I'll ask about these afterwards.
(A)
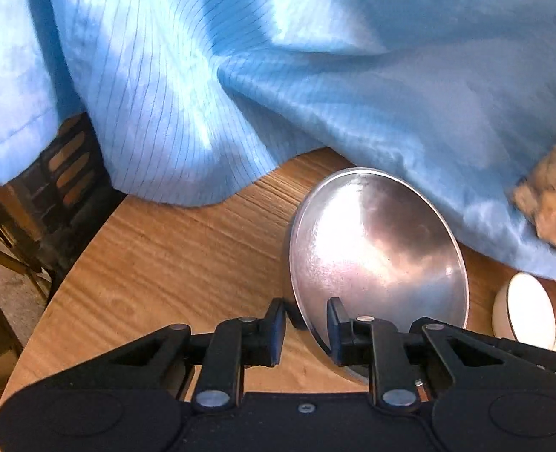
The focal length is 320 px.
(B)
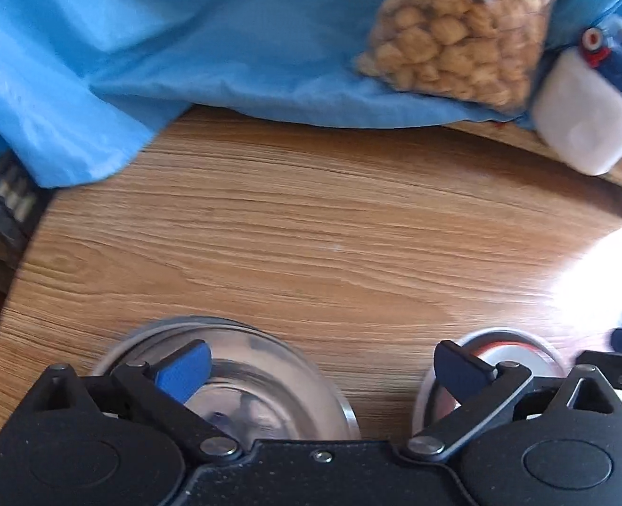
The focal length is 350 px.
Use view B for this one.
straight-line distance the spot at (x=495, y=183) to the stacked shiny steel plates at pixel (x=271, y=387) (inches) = 11.9
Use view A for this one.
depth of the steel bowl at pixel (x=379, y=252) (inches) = 6.8
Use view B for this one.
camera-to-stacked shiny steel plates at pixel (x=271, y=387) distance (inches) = 7.9
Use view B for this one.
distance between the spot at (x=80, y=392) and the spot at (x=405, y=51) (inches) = 11.6
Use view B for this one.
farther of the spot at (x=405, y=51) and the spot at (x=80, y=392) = spot at (x=405, y=51)
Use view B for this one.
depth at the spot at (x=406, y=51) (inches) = 9.6
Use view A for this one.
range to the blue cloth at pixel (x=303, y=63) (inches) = 8.0
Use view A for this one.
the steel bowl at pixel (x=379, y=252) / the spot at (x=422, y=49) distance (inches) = 6.2
